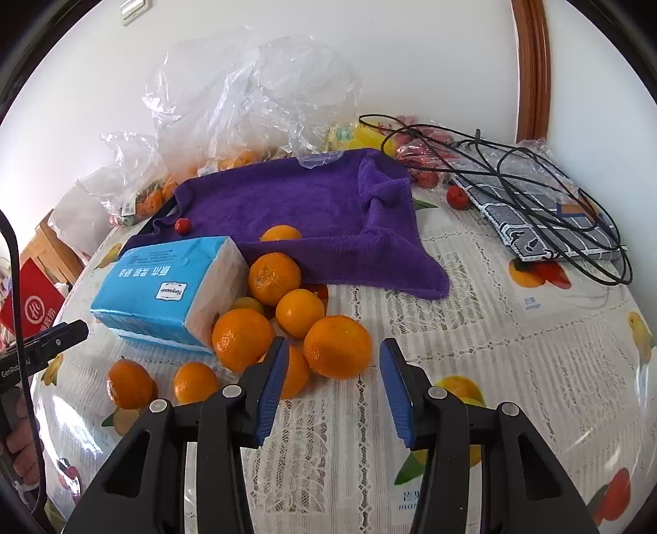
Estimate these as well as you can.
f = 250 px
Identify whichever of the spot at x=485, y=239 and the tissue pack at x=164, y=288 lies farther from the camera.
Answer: The spot at x=485, y=239.
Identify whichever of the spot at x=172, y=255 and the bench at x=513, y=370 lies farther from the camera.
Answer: The spot at x=172, y=255.
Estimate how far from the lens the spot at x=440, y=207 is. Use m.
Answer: ~0.264 metres.
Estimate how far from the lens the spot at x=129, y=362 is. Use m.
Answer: ~0.145 metres.
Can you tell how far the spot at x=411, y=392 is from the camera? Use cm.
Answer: ~7.5 centimetres.
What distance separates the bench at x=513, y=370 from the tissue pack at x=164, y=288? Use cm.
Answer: ~25.4 centimetres.
